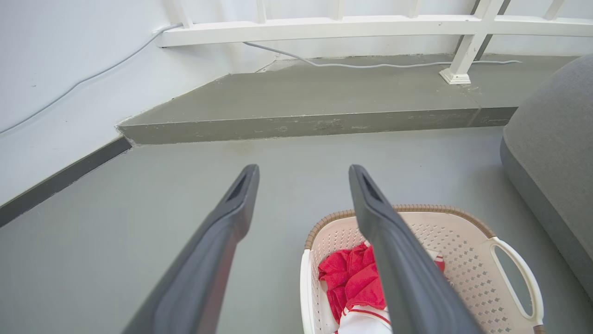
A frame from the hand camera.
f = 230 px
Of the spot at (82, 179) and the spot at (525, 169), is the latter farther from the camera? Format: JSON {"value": false}
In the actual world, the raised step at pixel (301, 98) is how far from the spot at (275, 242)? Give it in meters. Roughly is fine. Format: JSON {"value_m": 0.41}
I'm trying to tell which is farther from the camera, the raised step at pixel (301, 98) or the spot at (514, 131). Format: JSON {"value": "raised step at pixel (301, 98)"}
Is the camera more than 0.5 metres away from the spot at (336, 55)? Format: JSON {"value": true}
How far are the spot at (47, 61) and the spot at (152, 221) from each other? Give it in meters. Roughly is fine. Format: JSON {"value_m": 0.40}
